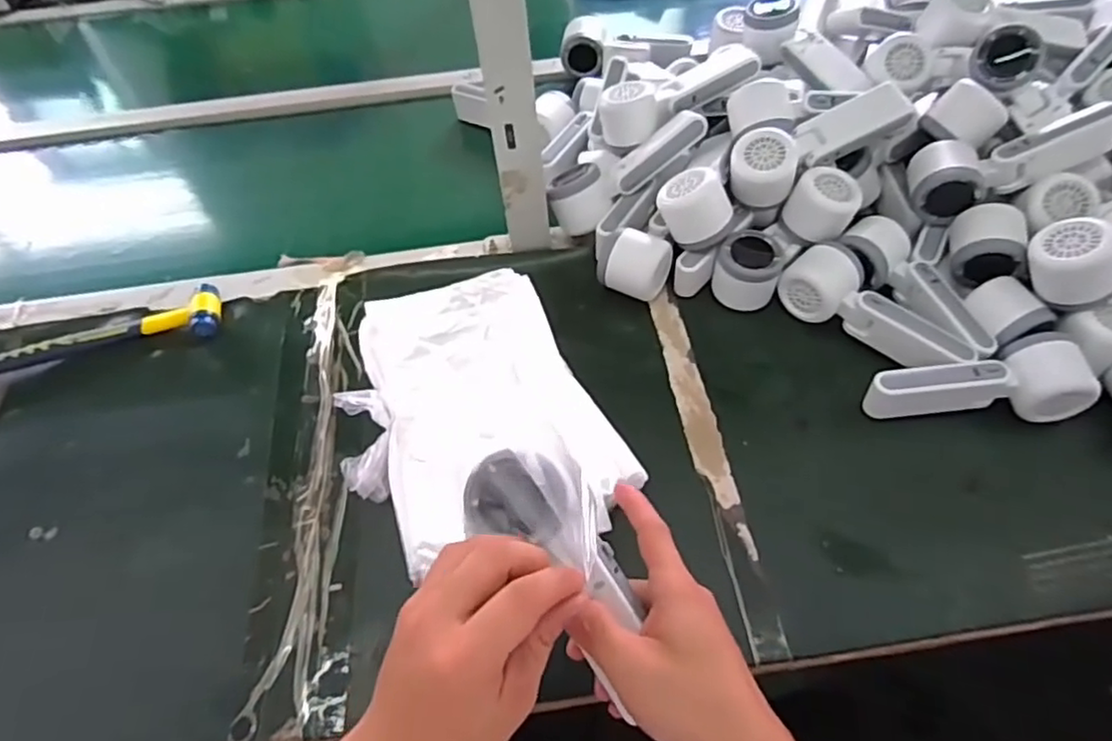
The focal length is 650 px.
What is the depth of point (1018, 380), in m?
0.503
